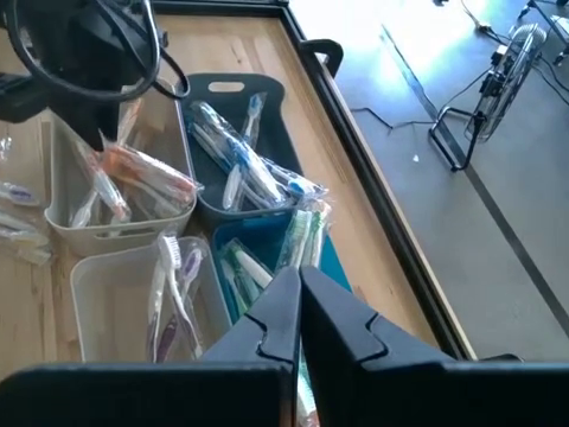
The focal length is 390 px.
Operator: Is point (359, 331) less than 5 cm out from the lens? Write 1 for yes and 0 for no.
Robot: 0
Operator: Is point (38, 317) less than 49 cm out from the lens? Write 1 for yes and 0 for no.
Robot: 1
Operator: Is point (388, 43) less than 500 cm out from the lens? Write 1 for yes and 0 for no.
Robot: 1
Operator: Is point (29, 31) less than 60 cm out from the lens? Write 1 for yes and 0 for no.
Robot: 1
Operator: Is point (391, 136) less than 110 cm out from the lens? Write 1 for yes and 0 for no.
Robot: 0
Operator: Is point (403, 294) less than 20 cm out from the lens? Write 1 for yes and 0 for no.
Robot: 0
